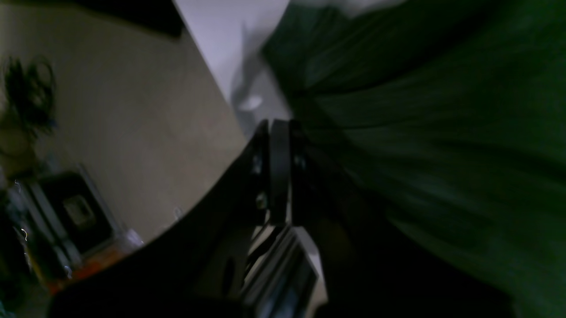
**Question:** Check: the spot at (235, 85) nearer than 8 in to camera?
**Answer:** Yep.

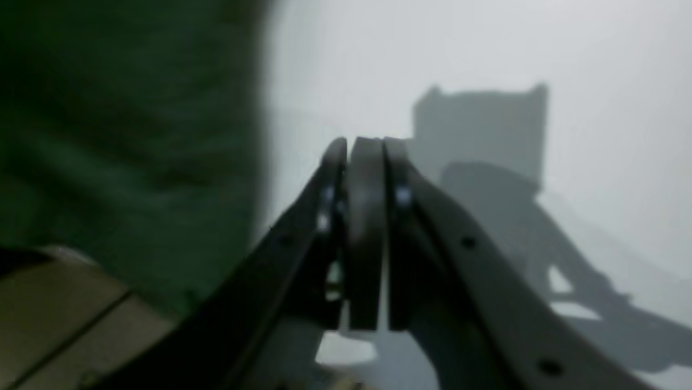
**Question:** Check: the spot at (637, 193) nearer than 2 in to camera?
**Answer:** Nope.

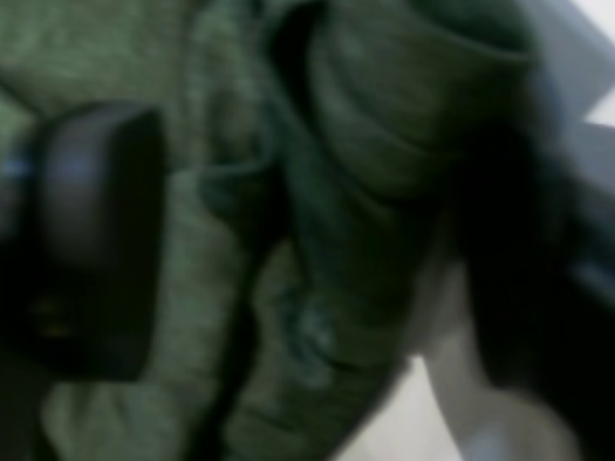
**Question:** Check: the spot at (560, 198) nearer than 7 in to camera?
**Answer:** Yep.

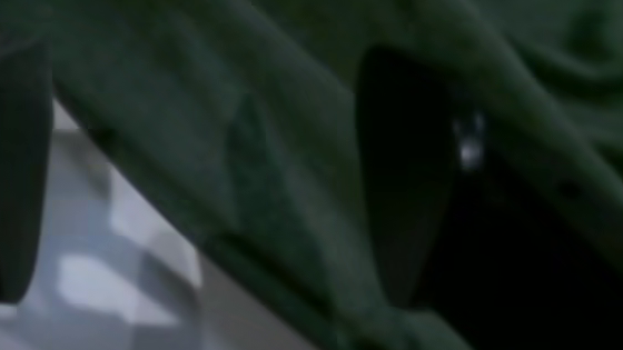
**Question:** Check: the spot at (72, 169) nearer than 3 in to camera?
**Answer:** Nope.

